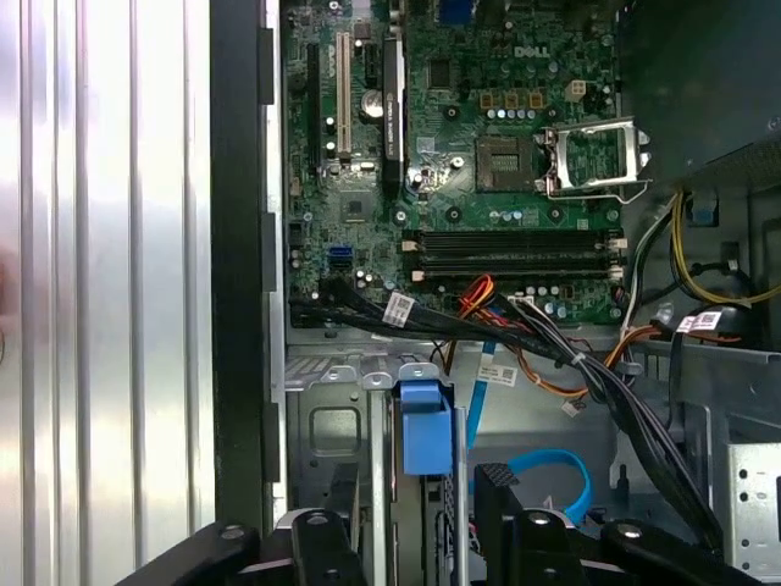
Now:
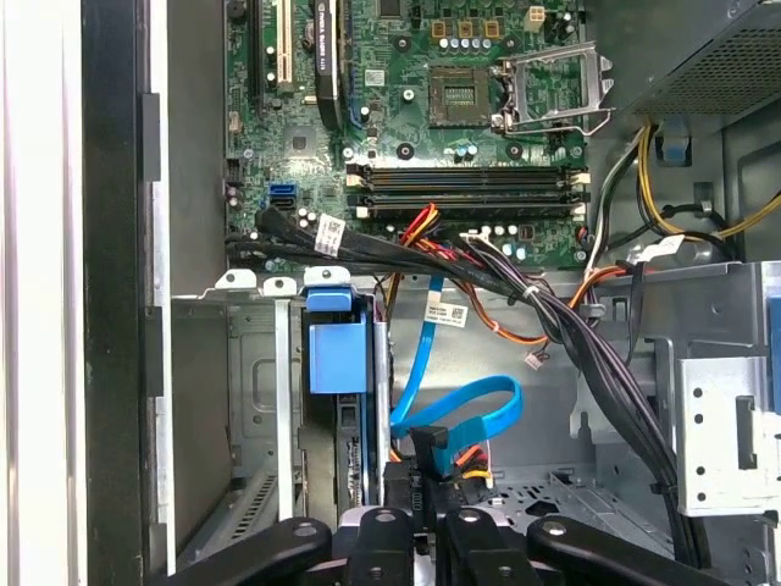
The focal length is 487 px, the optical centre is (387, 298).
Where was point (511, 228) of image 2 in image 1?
[554, 289]
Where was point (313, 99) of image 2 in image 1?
[369, 166]
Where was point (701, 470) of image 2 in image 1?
[745, 542]
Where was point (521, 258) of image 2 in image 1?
[562, 316]
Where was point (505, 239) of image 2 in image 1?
[547, 299]
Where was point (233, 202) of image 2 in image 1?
[295, 263]
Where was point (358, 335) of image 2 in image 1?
[444, 422]
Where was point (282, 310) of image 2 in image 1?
[377, 399]
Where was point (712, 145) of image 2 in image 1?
[738, 208]
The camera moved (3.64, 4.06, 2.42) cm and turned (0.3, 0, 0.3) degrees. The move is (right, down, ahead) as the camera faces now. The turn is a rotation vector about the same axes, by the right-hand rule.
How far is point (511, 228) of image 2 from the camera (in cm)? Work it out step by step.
In image 1: (554, 289)
Lens distortion: small
Without the rotation = (554, 289) rotated by (-0.3, 0, -0.3) degrees = (554, 291)
Disparity in y = 291 - 228 = 63 px
Pixels from centre = 291 - 298 = -7 px
Depth = (focal length * move down - pixels from centre * move ahead) / disparity = (487 * 4.06 - (-7) * 2.42) / 63 = (1977.22 - (-16.94)) / 63 = 1994.16 / 63 = 31.7 cm
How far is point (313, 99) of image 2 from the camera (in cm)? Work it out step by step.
In image 1: (369, 166)
Lens distortion: small
Without the rotation = (369, 166) rotated by (-0.3, 0, -0.3) degrees = (368, 169)
Disparity in y = 169 - 99 = 70 px
Pixels from centre = 169 - 298 = -129 px
Depth = (focal length * move down - pixels from centre * move ahead) / disparity = (487 * 4.06 - (-129) * 2.42) / 70 = (1977.22 - (-312.18)) / 70 = 2289.4 / 70 = 32.7 cm
